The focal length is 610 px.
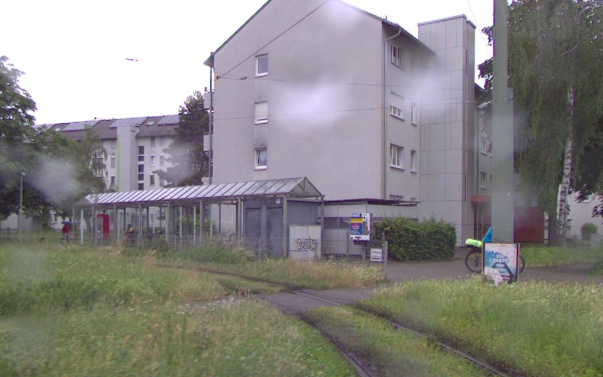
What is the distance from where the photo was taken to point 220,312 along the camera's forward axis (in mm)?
7828

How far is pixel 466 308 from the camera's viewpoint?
965 cm

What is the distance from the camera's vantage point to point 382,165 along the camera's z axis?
3172 cm

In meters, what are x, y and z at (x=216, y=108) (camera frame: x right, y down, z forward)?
(-5.22, -4.67, 37.17)

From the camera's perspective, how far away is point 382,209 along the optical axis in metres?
25.3

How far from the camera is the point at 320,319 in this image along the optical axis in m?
9.41

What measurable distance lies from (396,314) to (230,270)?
9.09 m

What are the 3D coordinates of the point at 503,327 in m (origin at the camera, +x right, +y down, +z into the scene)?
(2.68, 1.81, 8.46)

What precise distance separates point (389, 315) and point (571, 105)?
1978 centimetres

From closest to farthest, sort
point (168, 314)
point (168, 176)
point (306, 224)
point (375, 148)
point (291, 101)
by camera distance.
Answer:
point (168, 314) → point (306, 224) → point (375, 148) → point (291, 101) → point (168, 176)

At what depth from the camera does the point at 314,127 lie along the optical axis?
3375 centimetres

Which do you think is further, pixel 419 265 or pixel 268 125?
pixel 268 125

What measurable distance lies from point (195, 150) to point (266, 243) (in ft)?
161

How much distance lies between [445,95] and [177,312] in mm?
31380

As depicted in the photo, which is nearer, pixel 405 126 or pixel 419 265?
pixel 419 265

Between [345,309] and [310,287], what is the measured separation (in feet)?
15.1

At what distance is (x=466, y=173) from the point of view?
35.8 meters

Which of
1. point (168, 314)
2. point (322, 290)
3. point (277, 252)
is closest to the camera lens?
point (168, 314)

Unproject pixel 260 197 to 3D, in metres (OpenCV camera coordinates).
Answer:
(-1.93, 0.40, 27.97)

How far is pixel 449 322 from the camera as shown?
9035mm

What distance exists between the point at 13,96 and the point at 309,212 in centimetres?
2586

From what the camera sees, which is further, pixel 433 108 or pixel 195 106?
pixel 195 106

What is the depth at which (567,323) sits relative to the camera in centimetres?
760
